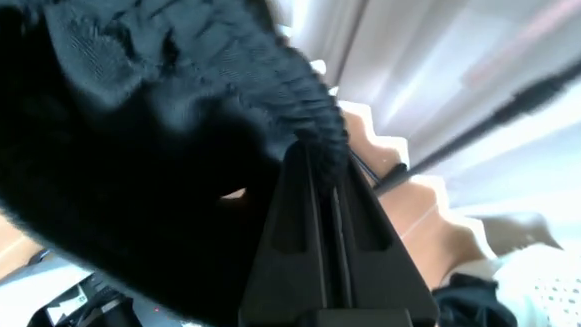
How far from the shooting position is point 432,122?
1.044m

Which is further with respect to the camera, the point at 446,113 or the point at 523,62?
the point at 446,113

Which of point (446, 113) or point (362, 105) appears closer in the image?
point (446, 113)

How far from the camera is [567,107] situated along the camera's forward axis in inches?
27.00

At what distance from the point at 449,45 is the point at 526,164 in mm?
369

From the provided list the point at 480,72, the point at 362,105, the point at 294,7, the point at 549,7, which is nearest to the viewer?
the point at 549,7

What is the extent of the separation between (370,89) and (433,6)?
45.0 centimetres

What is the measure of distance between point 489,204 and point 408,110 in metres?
0.393

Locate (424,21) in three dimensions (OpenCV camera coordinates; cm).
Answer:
(31.8, -33.5, 77.1)

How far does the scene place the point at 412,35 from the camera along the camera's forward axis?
2.782 ft

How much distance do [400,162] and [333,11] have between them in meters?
0.584

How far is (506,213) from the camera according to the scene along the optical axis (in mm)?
1063

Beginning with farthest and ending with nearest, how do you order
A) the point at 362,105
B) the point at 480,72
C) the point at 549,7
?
the point at 362,105 > the point at 480,72 > the point at 549,7

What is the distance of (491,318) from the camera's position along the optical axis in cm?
80.1

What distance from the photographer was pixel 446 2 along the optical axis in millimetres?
671

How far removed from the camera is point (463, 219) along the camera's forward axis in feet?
3.901

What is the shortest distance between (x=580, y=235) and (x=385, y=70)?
0.675 meters

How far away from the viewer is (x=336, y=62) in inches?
43.54

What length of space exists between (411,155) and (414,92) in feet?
1.124

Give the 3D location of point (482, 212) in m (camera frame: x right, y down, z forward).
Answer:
(0.671, 0.171, 1.133)

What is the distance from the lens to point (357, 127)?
4.192ft

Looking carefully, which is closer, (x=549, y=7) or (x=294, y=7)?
(x=549, y=7)

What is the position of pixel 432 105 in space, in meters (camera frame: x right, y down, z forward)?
(0.436, -0.177, 1.000)
